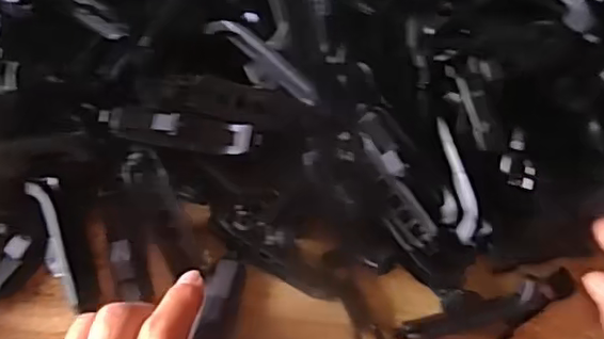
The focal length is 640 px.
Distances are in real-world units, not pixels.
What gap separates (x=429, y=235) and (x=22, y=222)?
0.649 feet

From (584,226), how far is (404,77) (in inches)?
4.56

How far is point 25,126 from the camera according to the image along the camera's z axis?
30.7 centimetres

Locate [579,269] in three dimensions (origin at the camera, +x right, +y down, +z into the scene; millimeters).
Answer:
(139, 50, 322)

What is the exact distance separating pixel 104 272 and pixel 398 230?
14.9cm

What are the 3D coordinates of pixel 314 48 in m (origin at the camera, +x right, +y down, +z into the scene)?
(0.006, -0.058, 0.308)

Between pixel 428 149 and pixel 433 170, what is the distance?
10mm

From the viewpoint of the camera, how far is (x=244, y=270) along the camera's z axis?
328 millimetres

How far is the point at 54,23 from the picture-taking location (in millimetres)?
313

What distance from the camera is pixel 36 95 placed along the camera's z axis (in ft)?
1.015

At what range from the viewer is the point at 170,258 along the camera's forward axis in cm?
31.7

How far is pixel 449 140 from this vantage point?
1.035ft

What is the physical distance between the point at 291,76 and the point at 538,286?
0.163 metres

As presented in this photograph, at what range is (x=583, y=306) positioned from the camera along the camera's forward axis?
32.2 cm

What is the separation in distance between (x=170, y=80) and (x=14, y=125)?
76mm

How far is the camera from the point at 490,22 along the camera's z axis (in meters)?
0.282

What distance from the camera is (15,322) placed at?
12.50 inches

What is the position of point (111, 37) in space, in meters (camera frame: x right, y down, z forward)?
(-0.091, -0.063, 0.308)
